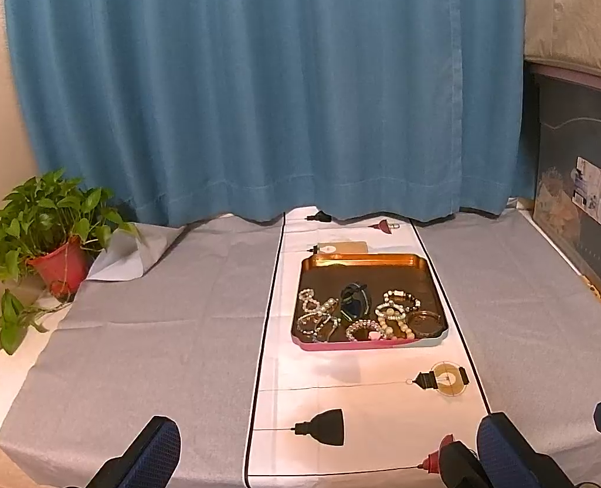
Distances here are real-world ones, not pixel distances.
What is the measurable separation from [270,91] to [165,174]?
12.65 inches

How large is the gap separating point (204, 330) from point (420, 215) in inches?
21.81

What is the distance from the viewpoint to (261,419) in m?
0.44

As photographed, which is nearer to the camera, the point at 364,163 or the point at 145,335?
the point at 145,335

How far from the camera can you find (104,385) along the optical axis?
513mm

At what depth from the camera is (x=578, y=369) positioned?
1.371 ft

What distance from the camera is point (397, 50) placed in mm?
674

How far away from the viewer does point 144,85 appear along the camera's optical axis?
750 mm

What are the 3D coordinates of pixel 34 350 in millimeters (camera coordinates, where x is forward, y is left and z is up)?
(619, 600, -198)

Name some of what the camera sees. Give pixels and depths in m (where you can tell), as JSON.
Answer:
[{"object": "brown ring-shaped bangle", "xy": [427, 322]}, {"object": "potted plant", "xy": [55, 251], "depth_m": 0.680}, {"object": "dark bangle", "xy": [352, 294]}, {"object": "blue curtain", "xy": [266, 69], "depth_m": 0.757}]

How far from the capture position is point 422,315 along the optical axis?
57.3 centimetres

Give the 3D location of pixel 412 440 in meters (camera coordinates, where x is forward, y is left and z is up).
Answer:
(0.378, -0.137, -0.238)

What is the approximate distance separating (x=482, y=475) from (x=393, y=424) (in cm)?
36.1

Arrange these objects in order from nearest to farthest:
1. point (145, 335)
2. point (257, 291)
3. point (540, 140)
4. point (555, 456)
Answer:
point (555, 456) < point (145, 335) < point (257, 291) < point (540, 140)

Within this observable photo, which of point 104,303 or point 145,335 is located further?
point 104,303

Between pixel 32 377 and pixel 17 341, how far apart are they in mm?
170

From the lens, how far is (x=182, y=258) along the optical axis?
33.51 inches

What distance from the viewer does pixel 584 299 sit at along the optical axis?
0.55m
